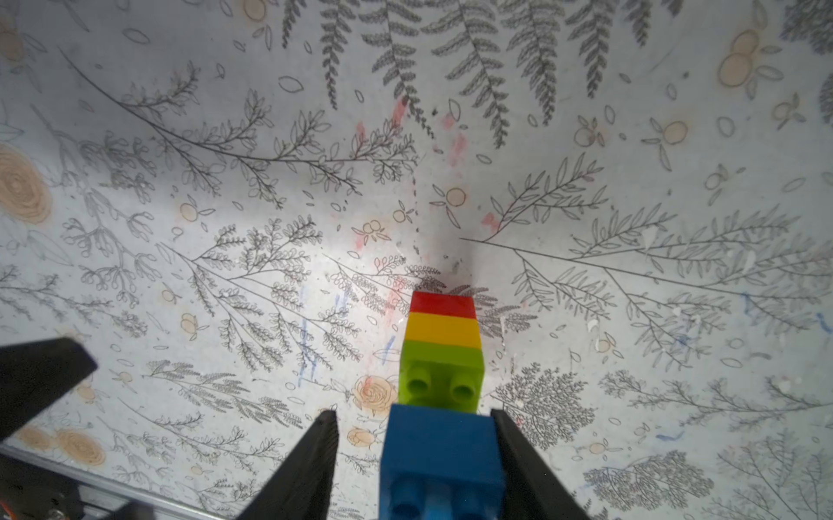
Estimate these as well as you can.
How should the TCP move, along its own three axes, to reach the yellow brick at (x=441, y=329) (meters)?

right by 0.01, up by 0.01, forward by 0.04

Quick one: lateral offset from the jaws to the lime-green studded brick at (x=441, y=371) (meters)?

right by 0.01

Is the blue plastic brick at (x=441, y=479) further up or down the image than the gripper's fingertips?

down

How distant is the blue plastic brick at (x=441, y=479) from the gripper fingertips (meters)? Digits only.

0.02

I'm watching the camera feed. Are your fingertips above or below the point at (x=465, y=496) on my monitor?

above

